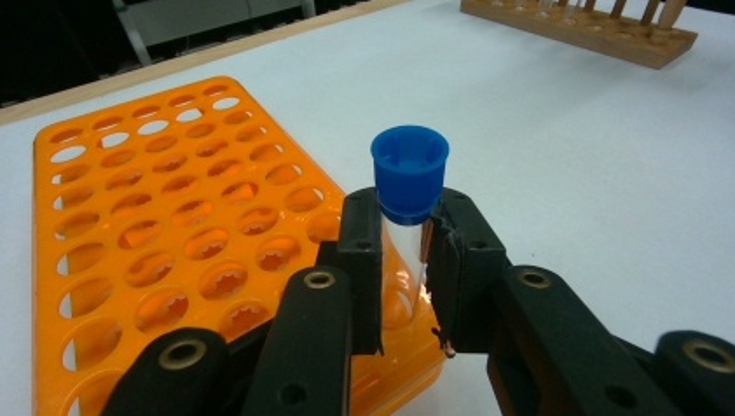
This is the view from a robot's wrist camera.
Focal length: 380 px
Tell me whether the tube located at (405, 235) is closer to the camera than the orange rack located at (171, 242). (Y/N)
Y.

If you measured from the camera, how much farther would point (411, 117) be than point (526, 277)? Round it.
23 cm.

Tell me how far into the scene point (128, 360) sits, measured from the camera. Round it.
Roughly 12 cm.

